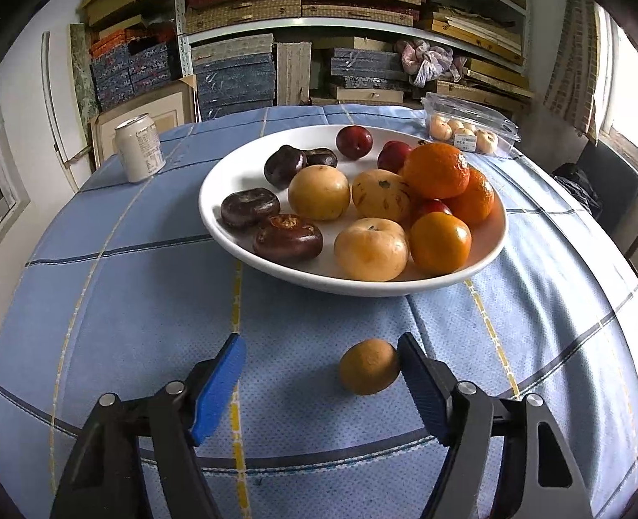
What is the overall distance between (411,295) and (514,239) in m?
0.14

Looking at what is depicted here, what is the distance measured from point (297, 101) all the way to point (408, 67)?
57.7cm

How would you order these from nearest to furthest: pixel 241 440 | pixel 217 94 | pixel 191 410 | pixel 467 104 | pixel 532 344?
pixel 191 410 < pixel 241 440 < pixel 532 344 < pixel 467 104 < pixel 217 94

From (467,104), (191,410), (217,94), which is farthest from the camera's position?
(217,94)

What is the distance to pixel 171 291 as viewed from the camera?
0.16 m

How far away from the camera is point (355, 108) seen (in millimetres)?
455

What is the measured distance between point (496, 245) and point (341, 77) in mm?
1225

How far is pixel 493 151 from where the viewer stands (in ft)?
1.13

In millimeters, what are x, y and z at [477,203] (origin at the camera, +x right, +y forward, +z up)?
(116, 159, 42)

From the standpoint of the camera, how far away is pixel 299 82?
1.03m

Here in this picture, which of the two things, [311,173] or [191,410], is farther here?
[311,173]

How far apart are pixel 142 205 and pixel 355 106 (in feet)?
1.47

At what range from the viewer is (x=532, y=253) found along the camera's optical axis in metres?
0.18

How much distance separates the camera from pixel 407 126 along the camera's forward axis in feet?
1.32

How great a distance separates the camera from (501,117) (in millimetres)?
321

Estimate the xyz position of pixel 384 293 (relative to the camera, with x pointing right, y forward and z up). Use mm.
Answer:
(31, 119, -16)

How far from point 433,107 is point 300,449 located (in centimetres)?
48.8

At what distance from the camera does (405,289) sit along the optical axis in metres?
0.11

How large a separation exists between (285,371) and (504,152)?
19.49 inches

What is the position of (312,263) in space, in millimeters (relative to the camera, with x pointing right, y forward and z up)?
(-4, 153, -2)

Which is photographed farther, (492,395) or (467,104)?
(467,104)

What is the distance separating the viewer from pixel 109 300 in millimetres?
149

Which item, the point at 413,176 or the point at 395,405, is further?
the point at 413,176
